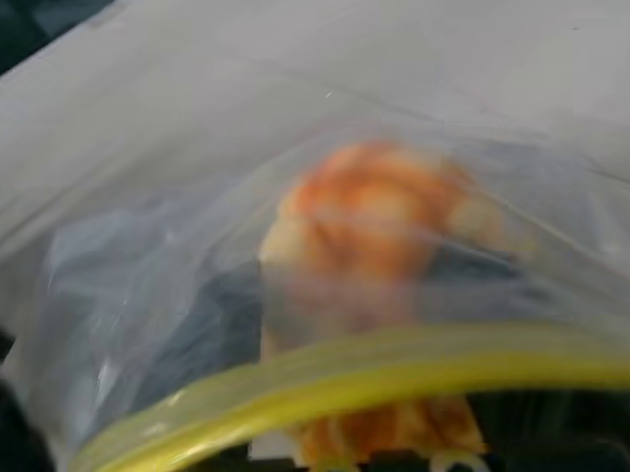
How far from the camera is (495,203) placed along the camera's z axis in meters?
0.140

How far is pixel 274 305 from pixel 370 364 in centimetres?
4.6

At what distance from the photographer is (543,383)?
0.067 m

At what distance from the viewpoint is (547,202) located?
0.484 feet

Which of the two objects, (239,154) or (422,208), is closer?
(422,208)

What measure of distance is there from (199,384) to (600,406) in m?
0.074

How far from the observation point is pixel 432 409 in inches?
2.79

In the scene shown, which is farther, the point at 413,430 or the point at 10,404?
the point at 10,404

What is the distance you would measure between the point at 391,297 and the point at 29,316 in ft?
0.574

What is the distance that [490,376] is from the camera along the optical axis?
69 mm

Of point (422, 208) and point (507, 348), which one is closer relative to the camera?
point (507, 348)

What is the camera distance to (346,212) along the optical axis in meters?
0.127

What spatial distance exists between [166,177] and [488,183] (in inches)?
6.84

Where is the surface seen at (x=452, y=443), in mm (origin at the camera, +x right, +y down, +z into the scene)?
(23, 34, 65)

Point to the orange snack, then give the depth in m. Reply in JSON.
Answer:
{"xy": [367, 225], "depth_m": 0.123}

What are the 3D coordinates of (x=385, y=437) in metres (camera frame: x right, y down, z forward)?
(0.013, 0.036, 0.071)

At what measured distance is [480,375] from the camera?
70 mm

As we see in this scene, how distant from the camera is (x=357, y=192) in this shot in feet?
0.429
